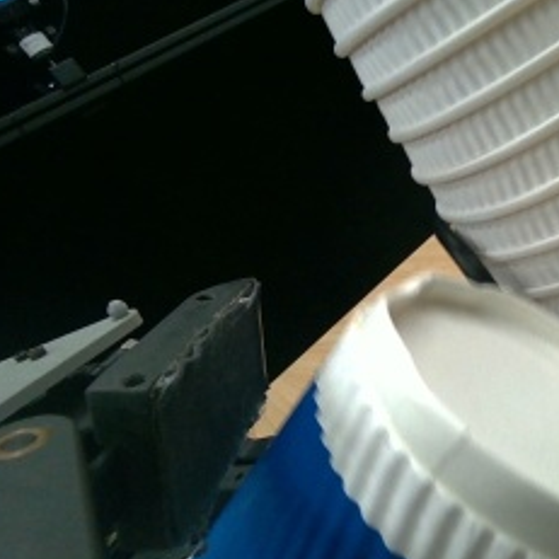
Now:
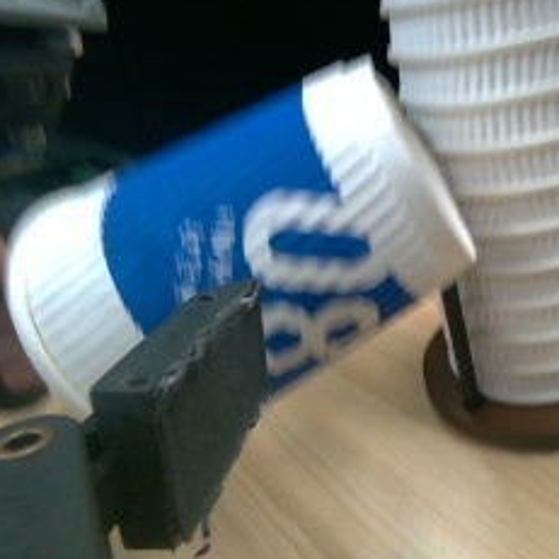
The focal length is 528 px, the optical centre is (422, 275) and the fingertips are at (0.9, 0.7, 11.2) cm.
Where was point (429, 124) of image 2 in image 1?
[475, 232]
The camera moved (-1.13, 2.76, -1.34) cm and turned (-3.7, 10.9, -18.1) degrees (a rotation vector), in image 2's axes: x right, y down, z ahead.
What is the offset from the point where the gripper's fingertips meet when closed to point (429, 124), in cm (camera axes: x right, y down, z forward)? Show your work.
Same point in image 1: (475, 232)
Lens distortion: small
Without the rotation = (475, 232) rotated by (3.7, -10.9, 18.1) degrees = (392, 201)
Disparity in y = 201 − 124 = 77 px
Pixels from centre = 201 − 275 = -74 px
Depth = (focal length × move down − pixels from centre × move ahead) / disparity = (528 × 2.76 − (-74) × (-1.34)) / 77 = (1457.28 − 99.16) / 77 = 1358.12 / 77 = 17.6 cm
Right of the camera = (x − centre x) × depth / focal length = (429 − 422) × 17.6 / 528 = 0.2 cm
Down from the camera = (y − centre y) × depth / focal length = (124 − 275) × 17.6 / 528 = -5.0 cm
Offset = (right, down, depth) − fingertips = (0.2, -5.0, 17.6) − (0.9, 0.7, 11.2) = (-0.7, -5.7, 6.4) cm
Would the fingertips close on that exact spot? no
